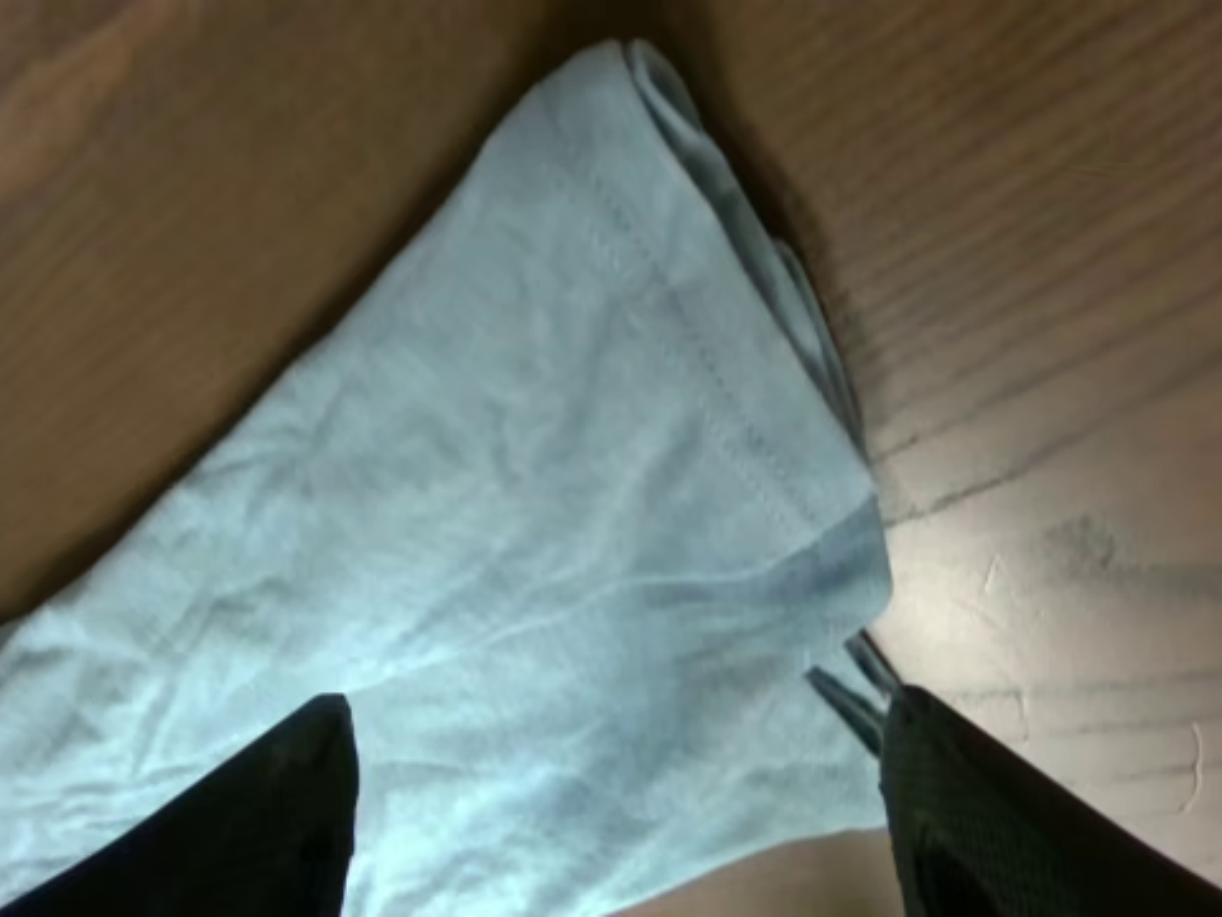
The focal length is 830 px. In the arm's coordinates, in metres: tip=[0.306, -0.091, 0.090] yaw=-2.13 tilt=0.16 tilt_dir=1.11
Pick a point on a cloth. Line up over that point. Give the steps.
Cloth: at (523, 533)
Going straight down, the gripper lands at: (686, 431)
Offset right in the picture ≈ -0.039 m
Offset up in the picture ≈ -0.032 m
Picture right, in the arm's axes = (cos(yaw), sin(yaw)) = (cos(-2.13), sin(-2.13)) = (-0.531, -0.848)
Picture up, in the arm's axes = (-sin(yaw), cos(yaw)) = (0.848, -0.531)
Move = offset right × picture right + offset up × picture up = -0.039 × (-0.531, -0.848) + (-0.032) × (0.848, -0.531) = (-0.006, 0.050) m
Target = tip + move = (0.306, -0.091) + (-0.006, 0.050) = (0.300, -0.041) m
Length of the move = √((-0.006)² + 0.050²) = 0.050 m
Already lined up (within 0.02 m)? 0.050 ≥ 0.02, so no
